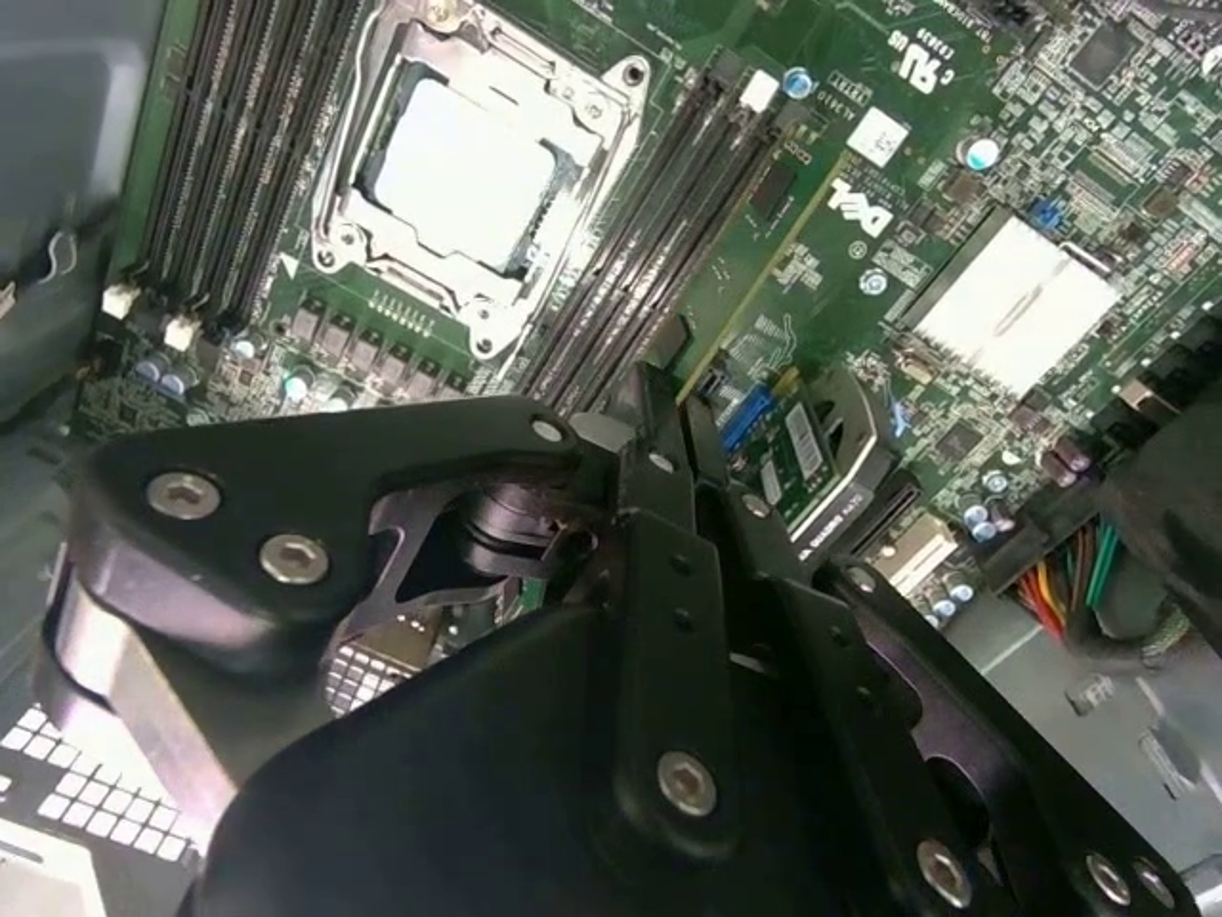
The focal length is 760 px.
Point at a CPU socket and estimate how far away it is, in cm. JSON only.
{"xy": [478, 153], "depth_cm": 21.3}
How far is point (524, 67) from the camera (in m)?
0.20
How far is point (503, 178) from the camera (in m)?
0.22
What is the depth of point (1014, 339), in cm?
22.4
